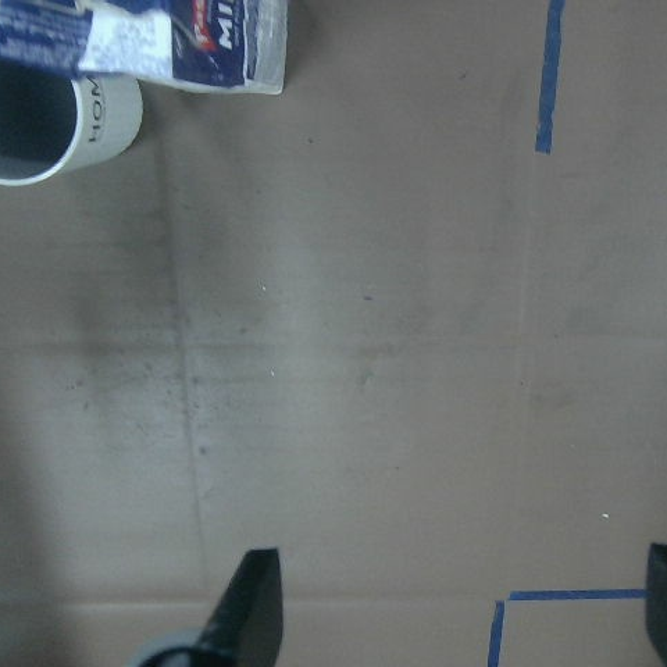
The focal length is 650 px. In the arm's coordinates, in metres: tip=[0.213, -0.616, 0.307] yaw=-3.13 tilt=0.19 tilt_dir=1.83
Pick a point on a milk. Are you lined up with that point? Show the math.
Milk: pixel (173, 49)
Where the gripper would land: (410, 294)
Error right in the image ≈ -0.089 m
Error up in the image ≈ 0.136 m
Image right, in the arm's axes = (cos(yaw), sin(yaw)) = (cos(-3.13), sin(-3.13)) = (-1.000, -0.012)
Image up, in the arm's axes = (-sin(yaw), cos(yaw)) = (0.012, -1.000)
Move = error right * image right + error up * image up = -0.089 * (-1.000, -0.012) + 0.136 * (0.012, -1.000) = (0.091, -0.135) m
New position = tip + move = (0.213, -0.616) + (0.091, -0.135) = (0.304, -0.751) m
Distance to move = sqrt(0.091^2 + (-0.135)^2) = 0.163 m
Lined up (within 0.02 m)? 0.163 >= 0.02, so no
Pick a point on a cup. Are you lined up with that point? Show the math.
Cup: pixel (36, 124)
Where the gripper would land: (410, 294)
Error right in the image ≈ -0.227 m
Error up in the image ≈ 0.119 m
Image right, in the arm's axes = (cos(yaw), sin(yaw)) = (cos(-3.13), sin(-3.13)) = (-1.000, -0.012)
Image up, in the arm's axes = (-sin(yaw), cos(yaw)) = (0.012, -1.000)
Move = error right * image right + error up * image up = -0.227 * (-1.000, -0.012) + 0.119 * (0.012, -1.000) = (0.228, -0.116) m
New position = tip + move = (0.213, -0.616) + (0.228, -0.116) = (0.441, -0.732) m
Distance to move = sqrt(0.228^2 + (-0.116)^2) = 0.256 m
Lined up (within 0.02 m)? 0.256 >= 0.02, so no
